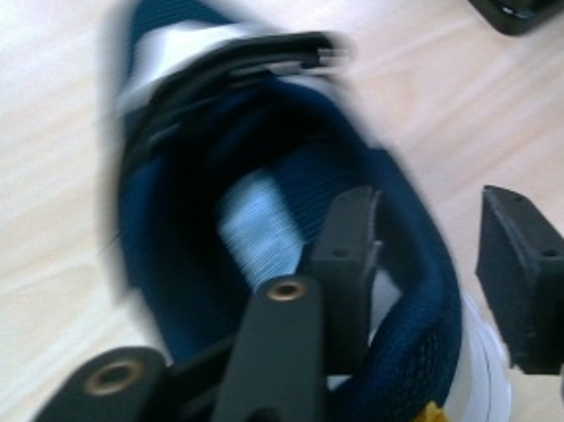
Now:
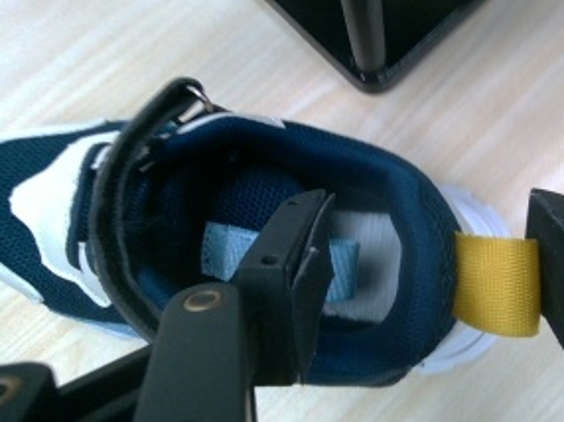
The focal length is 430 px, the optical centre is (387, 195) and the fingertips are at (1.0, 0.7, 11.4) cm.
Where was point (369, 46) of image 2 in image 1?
out of view
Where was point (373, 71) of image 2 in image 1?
[518, 7]
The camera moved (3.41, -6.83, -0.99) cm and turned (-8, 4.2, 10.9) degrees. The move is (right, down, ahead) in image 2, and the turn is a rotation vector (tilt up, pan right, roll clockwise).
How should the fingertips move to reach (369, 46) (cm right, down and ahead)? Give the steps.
Match in image 1: out of view, so can't triangulate
Estimated depth ≈ 18.1 cm
Right of the camera = (x − centre x) × depth ÷ focal length = (369 − 387) × 18.1 ÷ 430 = -0.8 cm
Down from the camera = (y − centre y) × depth ÷ focal length = (46 − 195) × 18.1 ÷ 430 = -6.3 cm
From the fingertips = (right, down, depth) − fingertips = (-0.8, -6.3, 18.1) − (1.0, 0.7, 11.4) = (-1.8, -7.0, 6.7) cm
Between the fingers? no
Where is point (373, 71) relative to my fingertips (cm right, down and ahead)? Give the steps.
Match in image 1: (518, 7)
Lens distortion: small
With the camera's turn undone = (518, 7) rotated by (8, -4.2, -10.9) degrees = (447, -86)
Shift in y = -86 − 71 = -157 px
Pixels from centre = -86 − 195 = -281 px
Depth = (focal length × move down − pixels from centre × move ahead) ÷ shift = (430 × (-6.83) − (-281) × (-0.99)) ÷ (-157) = (-2936.9 − 278.19) ÷ (-157) = -3215.09 ÷ (-157) = 20.5 cm
Right of the camera = (x − centre x) × depth ÷ focal length = (373 − 387) × 20.5 ÷ 430 = -0.7 cm
Down from the camera = (y − centre y) × depth ÷ focal length = (71 − 195) × 20.5 ÷ 430 = -5.9 cm
From the fingertips = (right, down, depth) − fingertips = (-0.7, -5.9, 20.5) − (1.0, 0.7, 11.4) = (-1.7, -6.6, 9.1) cm
Between the fingers? no
